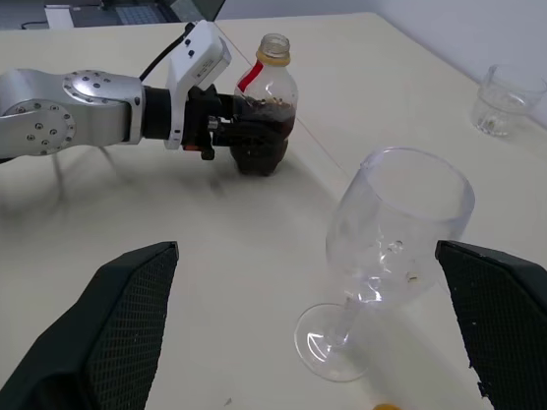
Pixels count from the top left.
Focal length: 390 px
> For this image, determine the depth of the spot at pixel (115,275). In cm, please. Format: JSON
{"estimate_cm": 7.5}
> For this image, determine the depth of the spot at pixel (251,266). In cm, please. Format: JSON
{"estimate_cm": 35.7}
> For this image, determine the depth of the spot at pixel (100,164). In cm, please. Format: JSON
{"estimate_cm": 42.2}
> For this image, determine the depth of the spot at pixel (327,364). In cm, please. Format: JSON
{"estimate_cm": 30.0}
